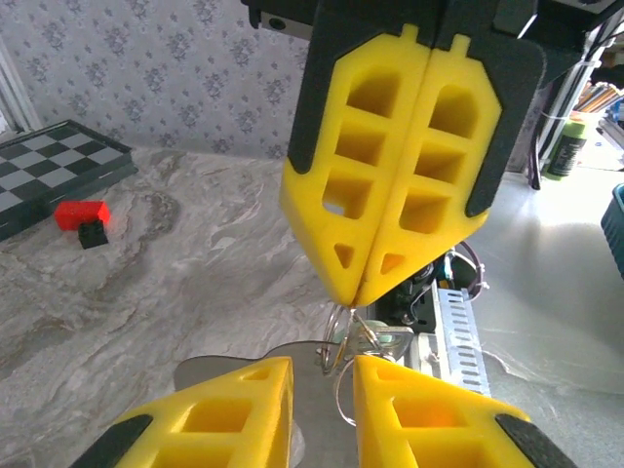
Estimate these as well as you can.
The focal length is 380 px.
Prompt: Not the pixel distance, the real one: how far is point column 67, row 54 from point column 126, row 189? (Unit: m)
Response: Estimated: 0.321 metres.

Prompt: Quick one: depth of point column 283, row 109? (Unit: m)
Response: 0.727 metres or so.

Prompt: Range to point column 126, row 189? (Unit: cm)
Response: It's 61.6 centimetres away.

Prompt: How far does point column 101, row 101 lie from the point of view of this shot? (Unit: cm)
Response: 76.1 centimetres, roughly.

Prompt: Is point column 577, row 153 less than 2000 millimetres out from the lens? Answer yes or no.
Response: yes

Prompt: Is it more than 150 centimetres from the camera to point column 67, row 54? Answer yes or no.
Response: no

